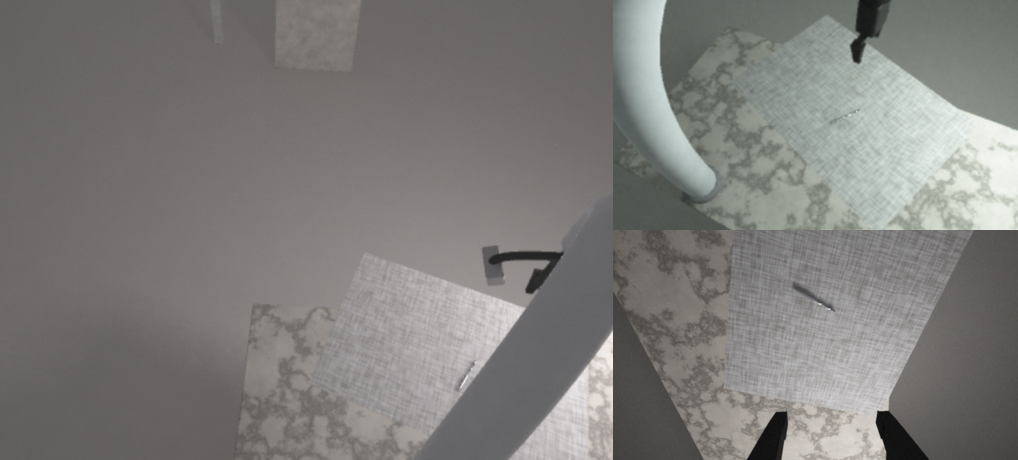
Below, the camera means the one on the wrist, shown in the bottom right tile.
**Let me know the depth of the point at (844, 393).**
Depth: 47.4 cm.

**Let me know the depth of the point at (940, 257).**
Depth: 35.1 cm.

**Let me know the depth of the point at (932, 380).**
Depth: 131.2 cm.

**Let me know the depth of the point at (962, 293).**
Depth: 107.4 cm.

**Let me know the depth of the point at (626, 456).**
Depth: 158.1 cm.

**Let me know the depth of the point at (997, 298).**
Depth: 108.8 cm.

